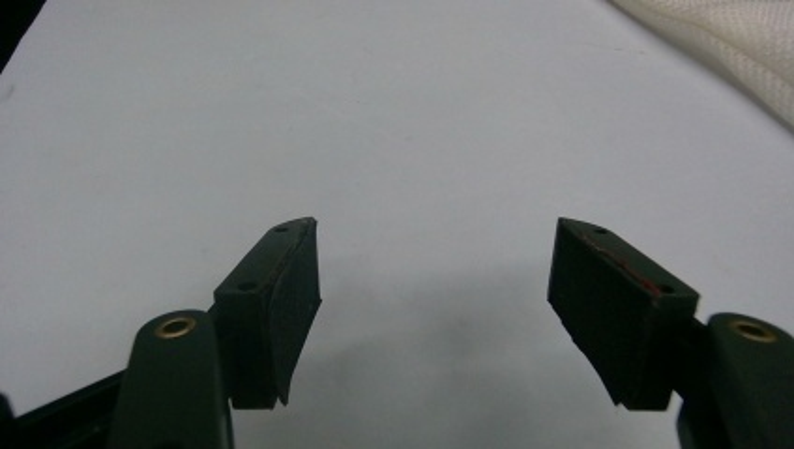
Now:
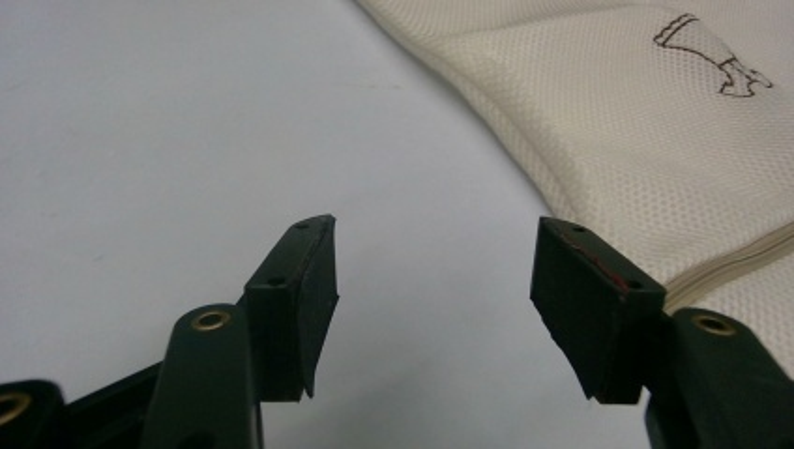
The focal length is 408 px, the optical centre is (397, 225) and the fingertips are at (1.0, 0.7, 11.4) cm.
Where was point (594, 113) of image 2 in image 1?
out of view
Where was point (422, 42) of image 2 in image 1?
[676, 11]
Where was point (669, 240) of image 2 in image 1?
out of view
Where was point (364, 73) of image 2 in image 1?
[604, 40]
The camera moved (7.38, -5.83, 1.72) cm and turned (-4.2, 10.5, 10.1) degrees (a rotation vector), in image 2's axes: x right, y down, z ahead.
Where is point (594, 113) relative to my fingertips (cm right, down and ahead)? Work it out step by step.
Match in image 1: out of view, so can't triangulate
Depth: about 22.8 cm
Right of the camera = (x - centre x) * depth / focal length = (594 - 397) * 22.8 / 408 = 11.0 cm
Down from the camera = (y - centre y) * depth / focal length = (113 - 225) * 22.8 / 408 = -6.3 cm
From the fingertips = (right, down, depth) - fingertips = (11.0, -6.3, 22.8) - (1.0, 0.7, 11.4) = (10.0, -7.0, 11.4) cm
Between the fingers? no
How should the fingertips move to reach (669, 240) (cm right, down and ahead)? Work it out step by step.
Match in image 1: out of view, so can't triangulate
Depth: about 17.7 cm
Right of the camera = (x - centre x) * depth / focal length = (669 - 397) * 17.7 / 408 = 11.8 cm
Down from the camera = (y - centre y) * depth / focal length = (240 - 225) * 17.7 / 408 = 0.7 cm
From the fingertips = (right, down, depth) - fingertips = (11.8, 0.7, 17.7) - (1.0, 0.7, 11.4) = (10.8, 0.0, 6.3) cm
Between the fingers? no
